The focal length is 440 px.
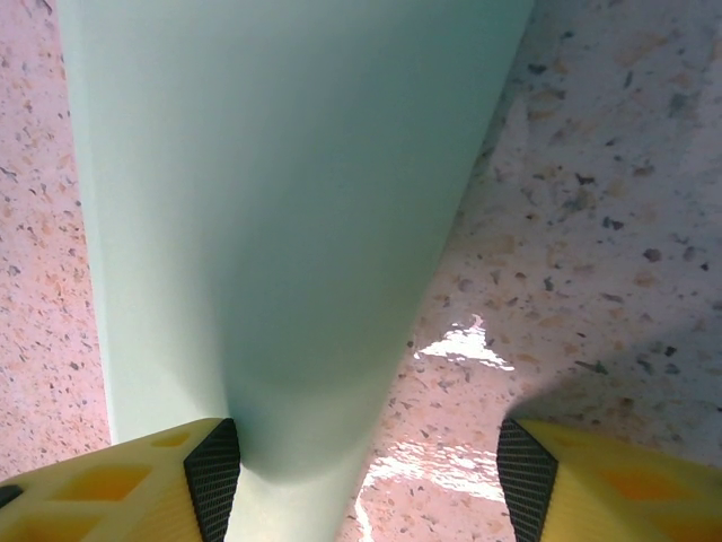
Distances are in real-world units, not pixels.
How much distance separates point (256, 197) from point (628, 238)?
69 mm

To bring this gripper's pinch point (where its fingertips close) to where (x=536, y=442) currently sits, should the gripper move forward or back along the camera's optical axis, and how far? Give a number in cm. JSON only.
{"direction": "back", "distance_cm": 1.7}

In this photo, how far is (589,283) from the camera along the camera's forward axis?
7.4cm

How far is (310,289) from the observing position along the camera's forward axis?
9.6cm

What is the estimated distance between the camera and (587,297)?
7.5cm

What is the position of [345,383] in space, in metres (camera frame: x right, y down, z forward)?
(-0.004, 0.025, 0.103)

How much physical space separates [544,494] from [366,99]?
0.072 metres

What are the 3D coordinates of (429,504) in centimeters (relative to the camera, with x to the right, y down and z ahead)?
(1.7, 5.7, 11.0)

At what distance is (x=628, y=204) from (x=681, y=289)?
1.6 centimetres

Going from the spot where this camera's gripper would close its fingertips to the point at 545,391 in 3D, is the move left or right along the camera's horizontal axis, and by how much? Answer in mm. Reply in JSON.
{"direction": "right", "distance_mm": 34}

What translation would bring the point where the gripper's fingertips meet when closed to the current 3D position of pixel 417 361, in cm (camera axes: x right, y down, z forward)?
(1.0, -1.6, 0.1)

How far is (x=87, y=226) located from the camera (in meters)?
0.119

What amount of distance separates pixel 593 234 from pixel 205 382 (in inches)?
4.04

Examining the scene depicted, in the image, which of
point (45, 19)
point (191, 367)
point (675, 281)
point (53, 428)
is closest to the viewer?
point (675, 281)

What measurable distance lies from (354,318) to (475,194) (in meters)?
0.037

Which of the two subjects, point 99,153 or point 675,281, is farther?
point 99,153

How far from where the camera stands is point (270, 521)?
133mm

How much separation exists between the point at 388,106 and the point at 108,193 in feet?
0.253

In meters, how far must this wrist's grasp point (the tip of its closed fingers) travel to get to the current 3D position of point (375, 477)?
0.027

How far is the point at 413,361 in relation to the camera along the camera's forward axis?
9.4 cm

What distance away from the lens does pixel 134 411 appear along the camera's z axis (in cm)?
14.6

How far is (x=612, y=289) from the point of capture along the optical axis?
0.239ft

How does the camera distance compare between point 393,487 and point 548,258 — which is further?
point 393,487

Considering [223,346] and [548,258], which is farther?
[223,346]

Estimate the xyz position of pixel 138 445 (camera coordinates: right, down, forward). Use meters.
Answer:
(-0.039, 0.030, 0.076)

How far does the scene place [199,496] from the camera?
0.241 ft

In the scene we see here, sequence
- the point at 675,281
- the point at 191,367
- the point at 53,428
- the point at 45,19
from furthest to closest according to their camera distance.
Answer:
the point at 53,428 → the point at 191,367 → the point at 45,19 → the point at 675,281
